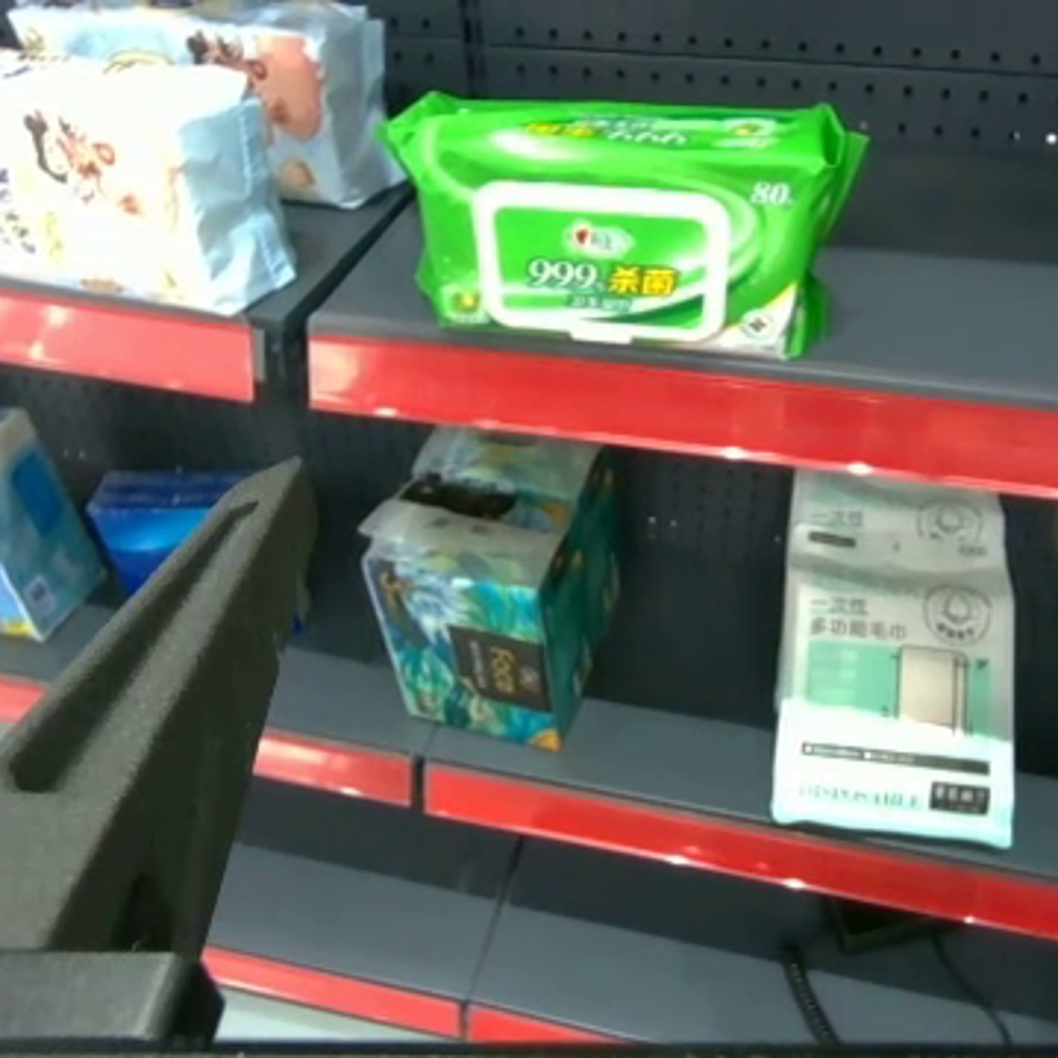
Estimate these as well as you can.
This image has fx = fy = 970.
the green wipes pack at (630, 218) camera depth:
42 cm
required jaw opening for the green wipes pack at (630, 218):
11 cm
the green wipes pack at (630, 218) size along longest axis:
18 cm
